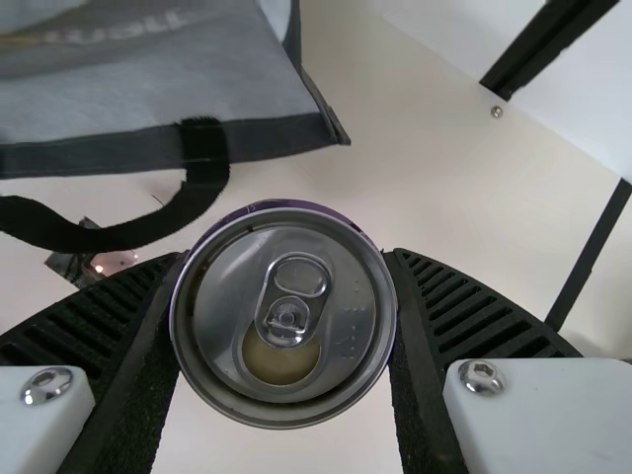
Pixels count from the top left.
**How far does the camera sit from the round silver metal lid located at (284, 385)? Roughly is fine. Spell it out.**
nine centimetres

**What's the as-the-crow-flies distance from the round silver metal lid located at (284, 385) to the spot at (188, 400)? Roughly is fine. Spell it out.**
thirty-two centimetres

**need distance the cream tabletop located at (443, 177) to the spot at (183, 300)
Roughly is fine. Spell it out.**
thirty-eight centimetres

